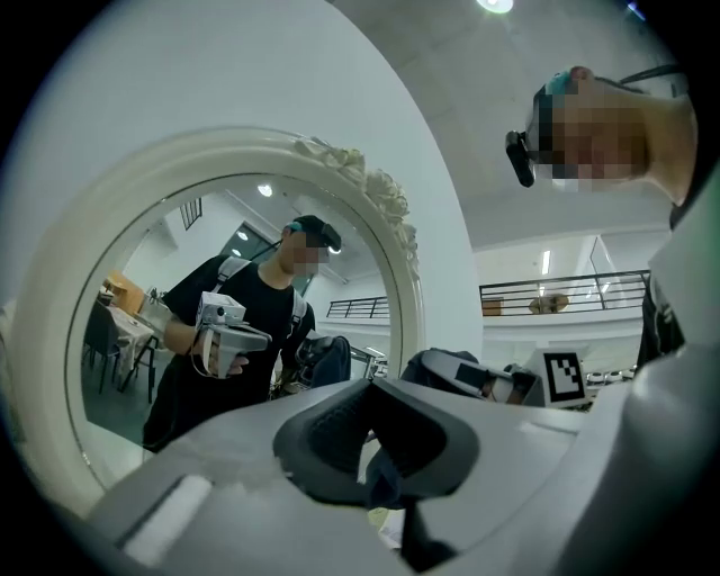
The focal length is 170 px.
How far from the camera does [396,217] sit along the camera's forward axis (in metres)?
0.284

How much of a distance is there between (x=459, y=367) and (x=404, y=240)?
0.752ft

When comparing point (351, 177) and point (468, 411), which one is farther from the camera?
point (351, 177)

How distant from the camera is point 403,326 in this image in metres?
0.337

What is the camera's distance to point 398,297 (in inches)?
13.39

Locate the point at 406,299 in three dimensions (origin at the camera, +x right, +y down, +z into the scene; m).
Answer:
(0.085, 0.014, 0.333)

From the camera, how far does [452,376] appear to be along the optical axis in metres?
0.160

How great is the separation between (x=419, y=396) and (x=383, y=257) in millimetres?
276

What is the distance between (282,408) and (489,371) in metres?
0.188

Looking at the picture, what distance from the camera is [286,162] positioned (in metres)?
0.162

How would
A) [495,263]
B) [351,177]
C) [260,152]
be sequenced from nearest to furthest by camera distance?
[260,152] → [351,177] → [495,263]

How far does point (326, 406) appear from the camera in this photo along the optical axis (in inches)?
2.87

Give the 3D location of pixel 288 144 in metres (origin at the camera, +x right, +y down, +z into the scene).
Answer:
(-0.089, -0.176, 0.154)

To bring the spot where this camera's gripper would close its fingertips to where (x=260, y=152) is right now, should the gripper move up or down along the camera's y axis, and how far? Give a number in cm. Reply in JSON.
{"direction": "up", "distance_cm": 20.4}

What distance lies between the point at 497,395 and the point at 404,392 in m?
0.132

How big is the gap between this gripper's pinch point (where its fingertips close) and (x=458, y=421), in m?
0.064

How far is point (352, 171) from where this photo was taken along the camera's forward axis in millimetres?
219

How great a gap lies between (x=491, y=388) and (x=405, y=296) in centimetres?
22.0

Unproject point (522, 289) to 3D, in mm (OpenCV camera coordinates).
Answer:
(3440, -67, 2919)

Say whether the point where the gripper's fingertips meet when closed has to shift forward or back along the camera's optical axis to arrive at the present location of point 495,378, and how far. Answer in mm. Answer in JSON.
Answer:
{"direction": "forward", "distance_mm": 29}

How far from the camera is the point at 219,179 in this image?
5.20 inches

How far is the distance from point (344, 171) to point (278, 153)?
0.095 meters

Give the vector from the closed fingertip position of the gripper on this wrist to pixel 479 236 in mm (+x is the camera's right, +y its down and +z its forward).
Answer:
(2778, -1405, 3435)

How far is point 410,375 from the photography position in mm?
188

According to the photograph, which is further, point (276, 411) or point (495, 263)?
point (495, 263)

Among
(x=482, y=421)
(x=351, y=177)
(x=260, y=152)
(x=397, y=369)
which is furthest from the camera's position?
(x=397, y=369)
